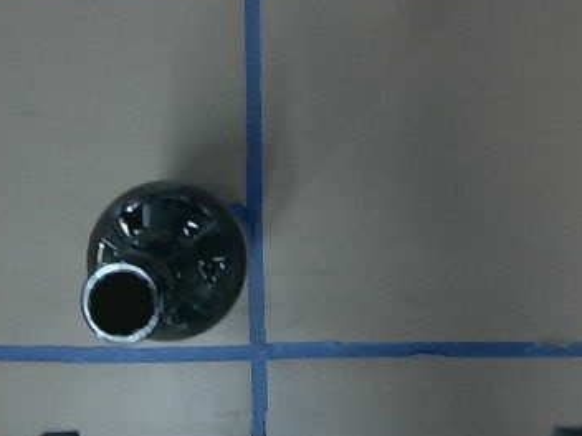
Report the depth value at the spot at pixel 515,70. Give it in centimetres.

48.5

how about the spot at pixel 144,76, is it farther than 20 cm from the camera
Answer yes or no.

Yes.

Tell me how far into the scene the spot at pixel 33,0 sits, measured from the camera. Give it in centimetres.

47.7

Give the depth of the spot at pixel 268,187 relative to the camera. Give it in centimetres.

48.7

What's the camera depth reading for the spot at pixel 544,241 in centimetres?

49.3

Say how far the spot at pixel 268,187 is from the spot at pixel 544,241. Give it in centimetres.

17.8

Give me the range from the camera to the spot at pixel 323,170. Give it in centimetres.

48.7

